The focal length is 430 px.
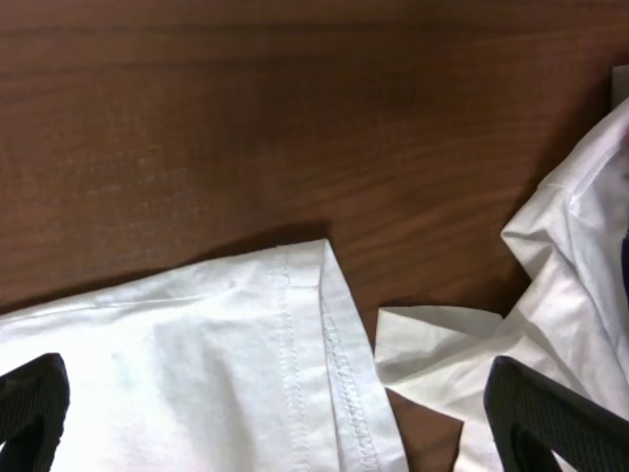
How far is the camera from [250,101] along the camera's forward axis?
0.186 meters

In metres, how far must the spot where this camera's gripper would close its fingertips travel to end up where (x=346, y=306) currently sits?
0.099

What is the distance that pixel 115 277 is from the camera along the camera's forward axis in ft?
0.599

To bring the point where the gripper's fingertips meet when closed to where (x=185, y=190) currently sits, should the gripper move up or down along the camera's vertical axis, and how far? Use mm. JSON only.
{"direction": "up", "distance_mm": 55}

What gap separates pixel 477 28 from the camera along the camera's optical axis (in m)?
0.195

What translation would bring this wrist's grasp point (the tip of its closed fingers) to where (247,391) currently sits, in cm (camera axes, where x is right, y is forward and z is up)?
(-2.1, 9.3, -3.5)

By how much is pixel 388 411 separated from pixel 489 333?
0.056 m

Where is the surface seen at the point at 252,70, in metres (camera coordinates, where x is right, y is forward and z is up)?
(-0.028, 0.185, 0.073)

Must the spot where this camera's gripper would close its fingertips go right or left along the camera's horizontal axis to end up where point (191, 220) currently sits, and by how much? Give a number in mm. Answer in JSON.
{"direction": "left", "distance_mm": 46}

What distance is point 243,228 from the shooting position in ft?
0.614

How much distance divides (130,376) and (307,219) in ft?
0.348

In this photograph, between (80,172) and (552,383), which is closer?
(552,383)

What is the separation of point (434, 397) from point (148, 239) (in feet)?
0.459

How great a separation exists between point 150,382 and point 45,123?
0.407 feet

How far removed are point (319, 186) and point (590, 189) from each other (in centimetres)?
11.4

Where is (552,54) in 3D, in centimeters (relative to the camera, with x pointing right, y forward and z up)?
(10.6, 19.9, 8.1)

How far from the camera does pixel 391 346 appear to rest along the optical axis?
0.624ft

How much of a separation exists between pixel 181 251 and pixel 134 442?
8.9 cm

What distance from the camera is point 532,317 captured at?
18.6 cm

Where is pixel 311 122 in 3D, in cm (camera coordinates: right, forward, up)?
(-0.2, 18.9, 5.0)

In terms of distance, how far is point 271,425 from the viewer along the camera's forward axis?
18.8cm

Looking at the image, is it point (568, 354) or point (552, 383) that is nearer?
point (552, 383)

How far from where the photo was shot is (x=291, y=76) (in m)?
0.187

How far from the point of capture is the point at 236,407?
0.187 m

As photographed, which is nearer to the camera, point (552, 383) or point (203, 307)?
point (552, 383)
